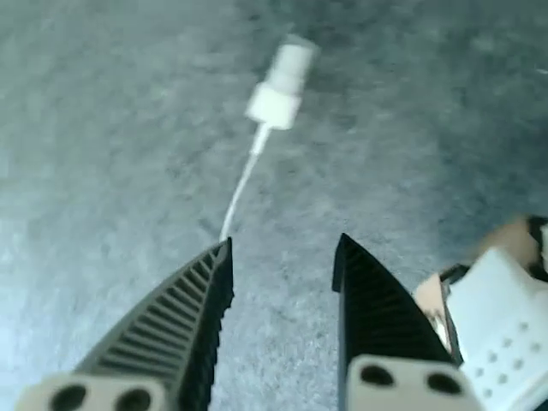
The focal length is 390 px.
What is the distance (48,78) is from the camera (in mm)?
229

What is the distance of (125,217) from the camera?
0.820ft

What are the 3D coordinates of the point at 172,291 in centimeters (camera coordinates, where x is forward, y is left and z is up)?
(10.3, 2.7, -2.2)

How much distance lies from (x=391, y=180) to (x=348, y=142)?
0.103 ft

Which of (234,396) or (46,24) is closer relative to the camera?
(46,24)

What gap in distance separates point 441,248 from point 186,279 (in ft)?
0.527

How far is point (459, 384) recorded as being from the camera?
2.83 inches

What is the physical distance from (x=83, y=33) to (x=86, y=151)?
0.222 ft

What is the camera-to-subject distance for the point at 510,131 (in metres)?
0.194

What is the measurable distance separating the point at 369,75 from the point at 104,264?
20.6 centimetres

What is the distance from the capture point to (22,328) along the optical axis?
0.297 meters

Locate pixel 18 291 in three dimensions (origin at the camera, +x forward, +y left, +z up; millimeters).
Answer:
(286, 187, -62)

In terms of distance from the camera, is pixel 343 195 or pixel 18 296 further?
pixel 18 296

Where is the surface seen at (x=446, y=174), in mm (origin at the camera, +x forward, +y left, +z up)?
(205, -92, 18)

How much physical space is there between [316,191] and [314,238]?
29 millimetres

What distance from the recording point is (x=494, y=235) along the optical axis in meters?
0.205

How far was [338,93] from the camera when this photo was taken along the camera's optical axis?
0.202 meters

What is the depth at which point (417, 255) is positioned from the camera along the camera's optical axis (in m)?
0.220

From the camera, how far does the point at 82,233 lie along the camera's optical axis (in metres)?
0.260

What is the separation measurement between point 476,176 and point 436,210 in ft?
0.085

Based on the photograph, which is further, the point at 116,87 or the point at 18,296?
the point at 18,296
